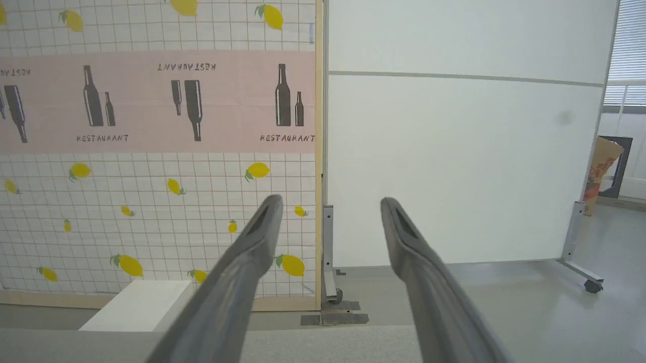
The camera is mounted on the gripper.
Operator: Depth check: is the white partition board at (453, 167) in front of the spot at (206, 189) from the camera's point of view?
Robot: No
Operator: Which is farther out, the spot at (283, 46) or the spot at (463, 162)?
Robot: The spot at (463, 162)
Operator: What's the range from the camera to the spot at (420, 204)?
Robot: 104 centimeters
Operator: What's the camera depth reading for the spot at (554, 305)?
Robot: 92 centimeters
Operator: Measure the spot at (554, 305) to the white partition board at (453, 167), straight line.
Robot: 65 centimeters
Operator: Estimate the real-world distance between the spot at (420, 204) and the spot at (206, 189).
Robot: 82 centimeters
